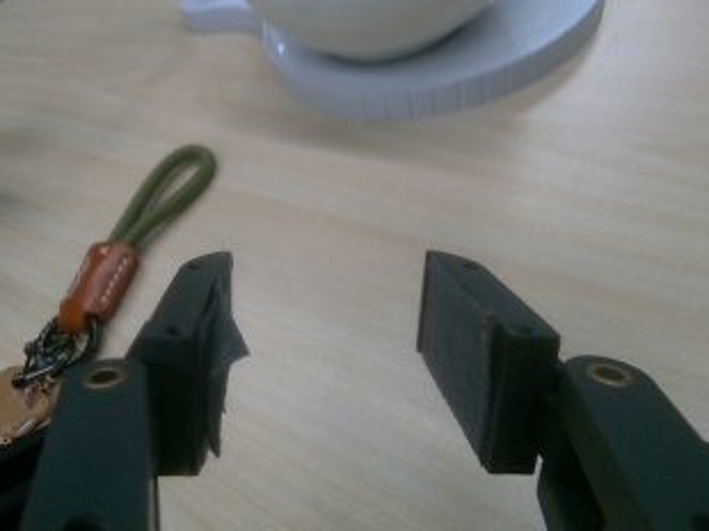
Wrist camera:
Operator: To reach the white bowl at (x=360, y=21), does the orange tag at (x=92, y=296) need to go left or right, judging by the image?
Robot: right
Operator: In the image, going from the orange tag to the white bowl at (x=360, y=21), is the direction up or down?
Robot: up
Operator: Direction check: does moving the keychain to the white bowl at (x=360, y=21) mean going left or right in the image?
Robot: right
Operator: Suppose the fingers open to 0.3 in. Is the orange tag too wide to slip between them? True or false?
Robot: true
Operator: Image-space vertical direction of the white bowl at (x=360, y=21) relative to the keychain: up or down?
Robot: up
